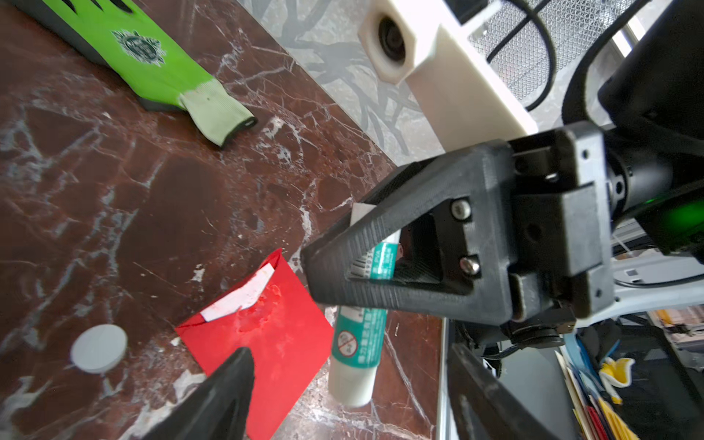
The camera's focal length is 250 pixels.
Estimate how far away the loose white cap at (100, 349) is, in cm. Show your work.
True span ≈ 2.6 cm
Opposite edges: (83, 332), (116, 364)
Apparent span = sqrt((116 - 83)^2 + (364 - 332)^2) = 46 px
Depth = focal length * true span / apparent span = 250 * 2.6 / 46 = 14.1 cm
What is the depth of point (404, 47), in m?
0.112
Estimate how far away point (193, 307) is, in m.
0.204
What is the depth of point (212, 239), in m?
0.237
